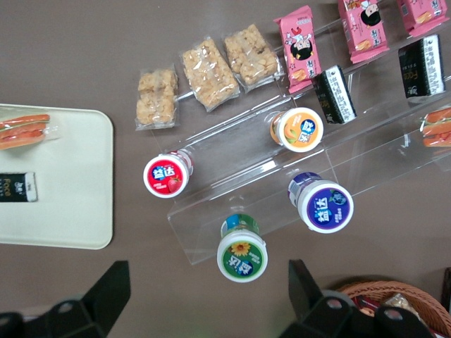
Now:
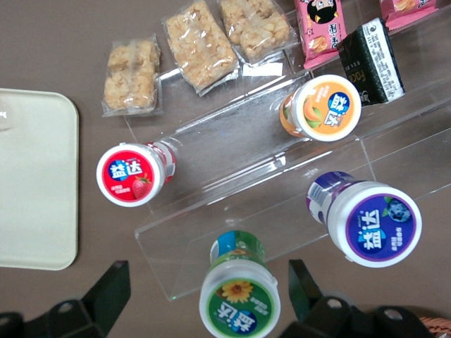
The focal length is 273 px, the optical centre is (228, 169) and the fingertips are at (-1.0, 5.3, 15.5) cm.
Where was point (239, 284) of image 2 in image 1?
[242, 244]
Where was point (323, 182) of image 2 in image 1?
[298, 180]
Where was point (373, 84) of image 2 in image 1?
[334, 110]
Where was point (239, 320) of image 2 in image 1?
[242, 266]
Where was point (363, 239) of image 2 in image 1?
[317, 216]
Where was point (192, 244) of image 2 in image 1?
[208, 225]
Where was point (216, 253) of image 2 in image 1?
[225, 228]
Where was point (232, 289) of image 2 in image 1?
[237, 247]
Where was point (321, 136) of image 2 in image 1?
[296, 149]
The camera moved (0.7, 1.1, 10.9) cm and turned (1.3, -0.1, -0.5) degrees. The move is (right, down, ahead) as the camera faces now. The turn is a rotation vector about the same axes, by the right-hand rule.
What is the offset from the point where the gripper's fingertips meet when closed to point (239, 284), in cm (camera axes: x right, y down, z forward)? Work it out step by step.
In image 1: (242, 244)
Lens distortion: small
Corrected for the turn = (242, 244) rotated by (-1.3, 0.1, 0.5) degrees = (242, 251)
Shift in y = 251 − 284 = -33 px
Pixels from centre = 251 − 169 = 82 px
Depth = (focal length × move down − pixels from centre × move ahead) / shift = (273 × 1.1 − 82 × 10.9) / (-33) = (300.3 − 893.8) / (-33) = -593.5 / (-33) = 18.0 cm
Right of the camera = (x − centre x) × depth / focal length = (239 − 228) × 18.0 / 273 = 0.7 cm
Down from the camera = (y − centre y) × depth / focal length = (284 − 169) × 18.0 / 273 = 7.6 cm
From the fingertips = (right, down, depth) − fingertips = (0.7, 7.6, 18.0) − (-1.0, 5.3, 15.5) = (1.7, 2.3, 2.5) cm
Between the fingers? no
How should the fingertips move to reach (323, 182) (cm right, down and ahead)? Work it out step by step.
In image 1: (298, 180)
Lens distortion: small
Corrected for the turn = (298, 180) rotated by (-1.3, 0.1, 0.5) degrees = (298, 187)
Shift in x = 298 − 323 = -25 px
Pixels from centre = 298 − 228 = 70 px
Depth = (focal length × move right − pixels from centre × move ahead) / shift = (273 × 0.7 − 70 × 10.9) / (-25) = (191.1 − 763) / (-25) = -571.9 / (-25) = 22.9 cm
Right of the camera = (x − centre x) × depth / focal length = (323 − 228) × 22.9 / 273 = 8.0 cm
Down from the camera = (y − centre y) × depth / focal length = (182 − 169) × 22.9 / 273 = 1.1 cm
From the fingertips = (right, down, depth) − fingertips = (8.0, 1.1, 22.9) − (-1.0, 5.3, 15.5) = (9.0, -4.2, 7.4) cm
Between the fingers? no
